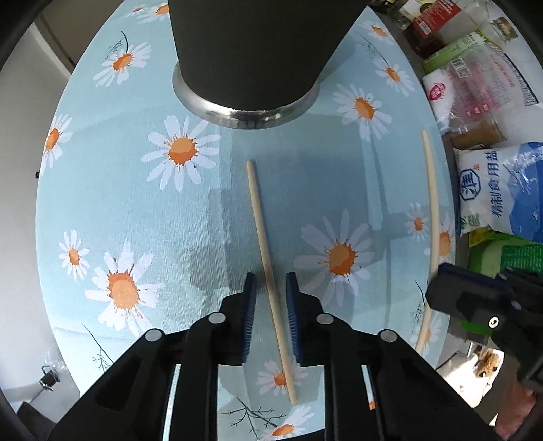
Q1. For the round daisy-print table at (135,204) and the surface at (153,336), whose distance to the camera is larger? Tell me briefly.
A1. The round daisy-print table at (135,204) is farther.

Q2. Compared with the surface at (129,120), is the surface at (352,101) closer to the camera? (Y/N)
A2. N.

Q3. What's the camera depth reading for the surface at (334,184)? Roughly is fine. Tell me briefly.
A3. About 14 centimetres.

Q4. How far away does the wooden chopstick at (261,231) sit from the point where this was shot? Roughly is fine. Tell me briefly.
A4. Close to 13 centimetres.

Q5. need distance the round daisy-print table at (135,204) to the wooden chopstick at (261,231)
Roughly is fine. Tell me briefly.
A5. Straight line: 9 centimetres.

Q6. Depth reading at the surface at (262,161)? Roughly is fine. Tell me briefly.
A6. Looks like 13 centimetres.

